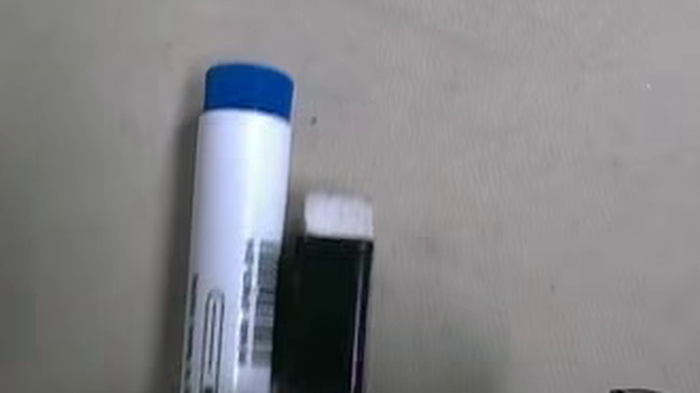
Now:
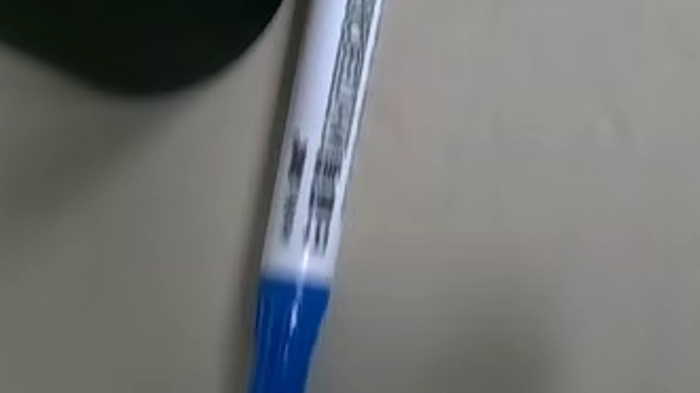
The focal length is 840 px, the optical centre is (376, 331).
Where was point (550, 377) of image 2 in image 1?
out of view
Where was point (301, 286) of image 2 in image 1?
out of view
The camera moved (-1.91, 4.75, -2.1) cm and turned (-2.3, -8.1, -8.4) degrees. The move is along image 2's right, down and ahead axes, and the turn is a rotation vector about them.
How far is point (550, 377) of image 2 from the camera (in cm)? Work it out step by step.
Same point in image 1: out of view, so can't triangulate
Estimated depth ≈ 15.2 cm
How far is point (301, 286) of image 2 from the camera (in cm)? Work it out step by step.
Same point in image 1: out of view, so can't triangulate
Estimated depth ≈ 15.3 cm
